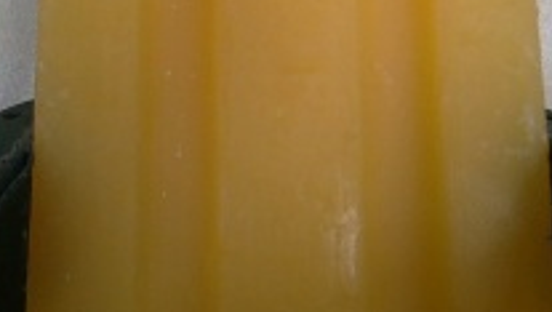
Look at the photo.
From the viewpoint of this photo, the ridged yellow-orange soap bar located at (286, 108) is 8.2 centimeters away.
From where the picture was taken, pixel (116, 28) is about 7.0 centimeters away.
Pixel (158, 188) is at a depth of 6.9 centimeters.
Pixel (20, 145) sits 7.3 centimeters from the camera.
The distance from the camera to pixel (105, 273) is 6.8 centimeters.
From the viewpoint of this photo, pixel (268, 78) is 8.1 centimeters away.
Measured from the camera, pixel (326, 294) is 7.0 centimeters away.
